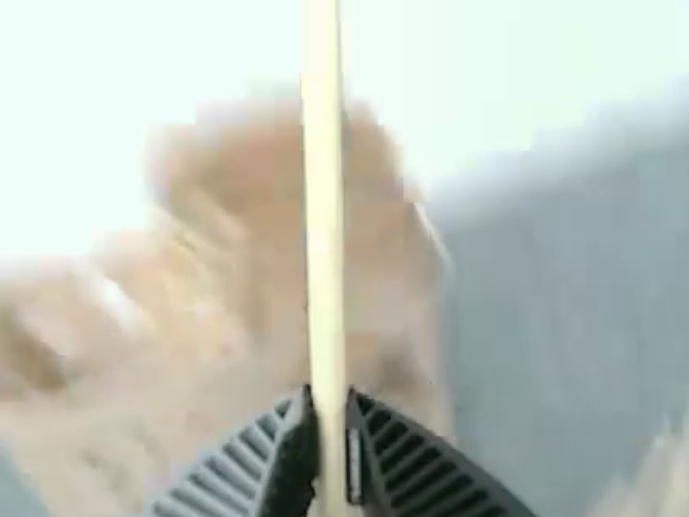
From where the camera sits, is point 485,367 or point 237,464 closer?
point 237,464

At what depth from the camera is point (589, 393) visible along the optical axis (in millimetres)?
342

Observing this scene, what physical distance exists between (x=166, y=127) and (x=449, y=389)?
0.214 metres

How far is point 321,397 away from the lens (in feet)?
0.408

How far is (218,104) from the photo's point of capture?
41.8 centimetres

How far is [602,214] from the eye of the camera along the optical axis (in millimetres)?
430

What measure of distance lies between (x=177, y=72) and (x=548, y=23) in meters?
0.225

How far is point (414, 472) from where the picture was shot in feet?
0.340

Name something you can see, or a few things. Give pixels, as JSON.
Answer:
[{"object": "single chopstick", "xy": [325, 135]}]

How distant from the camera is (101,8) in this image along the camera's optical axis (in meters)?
0.375

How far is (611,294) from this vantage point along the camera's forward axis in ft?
1.265

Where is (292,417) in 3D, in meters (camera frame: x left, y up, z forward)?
(0.008, -0.025, 0.114)

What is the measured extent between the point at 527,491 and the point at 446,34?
267 millimetres

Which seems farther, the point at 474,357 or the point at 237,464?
the point at 474,357

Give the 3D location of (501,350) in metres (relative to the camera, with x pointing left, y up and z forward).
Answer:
(-0.078, -0.046, 0.360)

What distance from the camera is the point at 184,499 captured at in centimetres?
9.6

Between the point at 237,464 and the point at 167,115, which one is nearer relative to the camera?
the point at 237,464

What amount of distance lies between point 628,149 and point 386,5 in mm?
184
